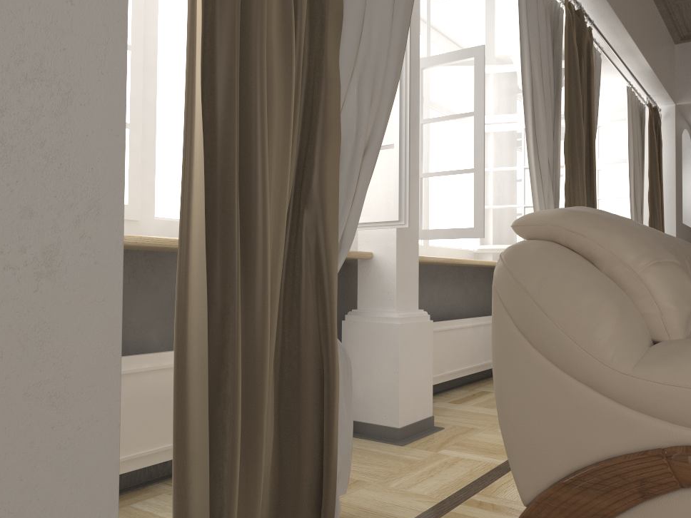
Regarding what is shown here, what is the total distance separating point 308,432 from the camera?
5.21 feet

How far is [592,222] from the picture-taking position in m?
1.68

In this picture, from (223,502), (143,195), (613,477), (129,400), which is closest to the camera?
(223,502)

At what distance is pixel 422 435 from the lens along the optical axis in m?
2.74

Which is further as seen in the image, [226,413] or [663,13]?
[663,13]

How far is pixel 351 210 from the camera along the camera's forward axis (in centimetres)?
184

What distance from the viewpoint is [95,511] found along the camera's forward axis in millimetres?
953

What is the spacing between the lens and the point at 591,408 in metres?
1.51

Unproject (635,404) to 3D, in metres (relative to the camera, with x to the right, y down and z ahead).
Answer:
(0.66, 0.33, 1.45)

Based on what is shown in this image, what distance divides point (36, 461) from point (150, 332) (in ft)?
4.14

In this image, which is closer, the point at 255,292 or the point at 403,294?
the point at 255,292

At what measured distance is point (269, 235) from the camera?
4.51 feet

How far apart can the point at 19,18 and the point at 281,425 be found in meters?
1.10

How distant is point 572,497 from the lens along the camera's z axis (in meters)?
1.50

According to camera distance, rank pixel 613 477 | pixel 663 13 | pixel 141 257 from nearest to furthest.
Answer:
pixel 613 477, pixel 141 257, pixel 663 13

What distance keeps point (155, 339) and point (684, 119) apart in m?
5.95

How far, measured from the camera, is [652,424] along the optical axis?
1.43 metres

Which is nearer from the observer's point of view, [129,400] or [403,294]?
[129,400]

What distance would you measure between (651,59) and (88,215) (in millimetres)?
4922

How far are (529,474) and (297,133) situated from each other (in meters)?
1.03

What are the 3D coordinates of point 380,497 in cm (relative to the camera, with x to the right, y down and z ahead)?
(11, 74, 197)

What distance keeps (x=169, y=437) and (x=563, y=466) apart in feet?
3.98

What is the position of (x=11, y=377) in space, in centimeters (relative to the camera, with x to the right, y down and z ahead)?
(-45, 16, 85)
